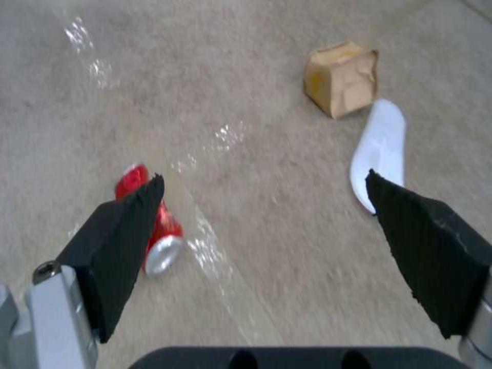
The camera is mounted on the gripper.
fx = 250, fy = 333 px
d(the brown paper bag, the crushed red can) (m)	0.42
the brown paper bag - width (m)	0.17
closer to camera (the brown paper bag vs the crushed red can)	crushed red can
